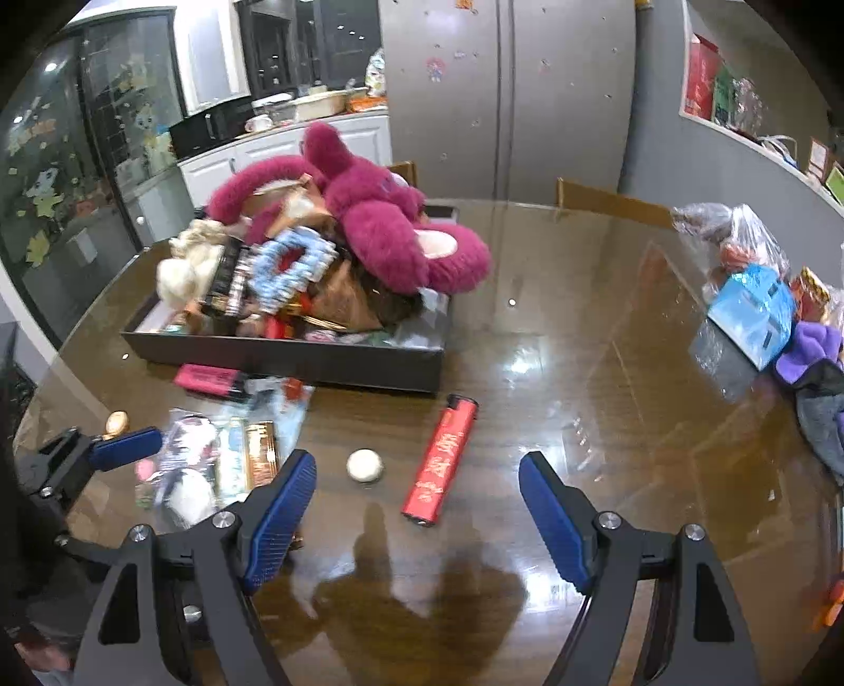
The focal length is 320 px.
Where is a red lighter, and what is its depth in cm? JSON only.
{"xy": [423, 503], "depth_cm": 15.4}
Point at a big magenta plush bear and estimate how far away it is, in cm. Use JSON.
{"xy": [411, 251], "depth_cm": 17.7}
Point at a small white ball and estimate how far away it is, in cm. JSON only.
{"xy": [364, 465], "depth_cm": 17.4}
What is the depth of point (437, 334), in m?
0.22
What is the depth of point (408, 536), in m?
0.15
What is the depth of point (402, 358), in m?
0.18
